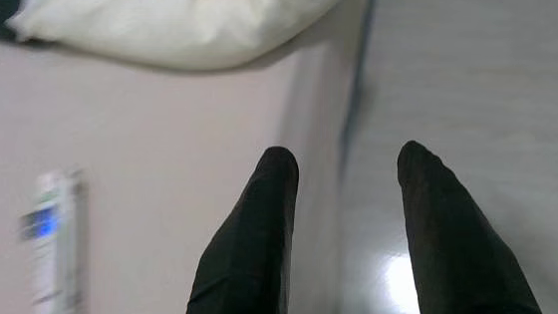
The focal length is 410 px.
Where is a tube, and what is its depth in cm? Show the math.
Location: (55, 259)
Endpoints: (33, 262), (87, 262)
Span in the image = 87 - 33 = 54 px
Actual span ≈ 4.5 cm
Distance from the camera = focal length · actual span / span in the image = 410 · 4.5 / 54 = 34.2 cm
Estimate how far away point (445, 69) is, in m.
0.858
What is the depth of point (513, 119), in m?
0.813
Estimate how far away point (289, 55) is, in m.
0.399
